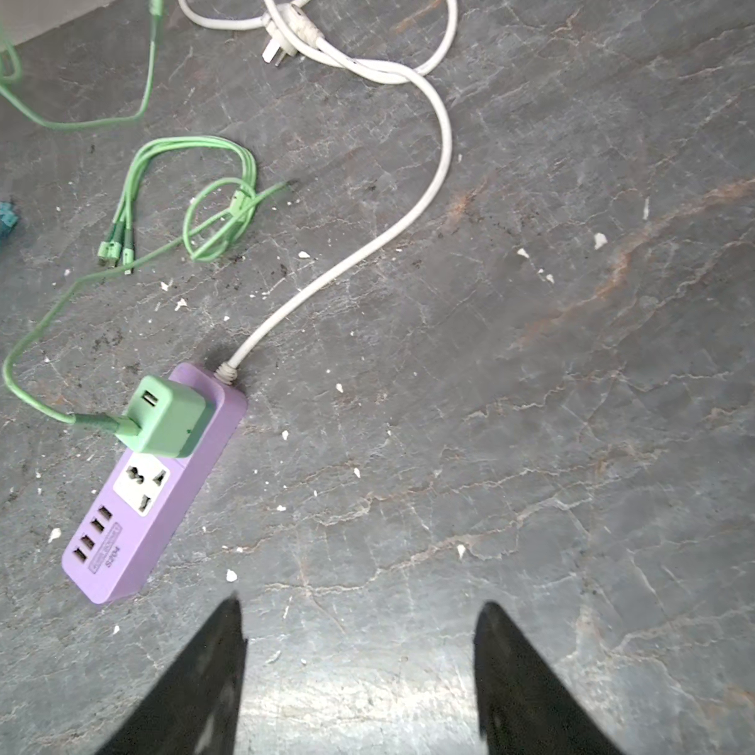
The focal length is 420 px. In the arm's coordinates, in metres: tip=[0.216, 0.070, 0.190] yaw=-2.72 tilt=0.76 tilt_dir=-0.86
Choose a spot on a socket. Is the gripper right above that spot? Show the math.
Socket: pixel (119, 541)
Spot straight below the gripper: (432, 536)
Error right in the picture ≈ -0.207 m
Error up in the picture ≈ -0.002 m
Picture right, in the arm's axes = (cos(yaw), sin(yaw)) = (cos(-2.72), sin(-2.72)) = (-0.912, -0.409)
Picture up, in the arm's axes = (-sin(yaw), cos(yaw)) = (0.409, -0.912)
Move = error right · picture right + error up · picture up = -0.207 · (-0.912, -0.409) + (-0.002) · (0.409, -0.912) = (0.188, 0.086) m
Goal = tip + move = (0.216, 0.070) + (0.188, 0.086) = (0.404, 0.156) m
Length of the move = √(0.188² + 0.086²) = 0.207 m
Lined up (within 0.02 m)? 0.207 ≥ 0.02, so no
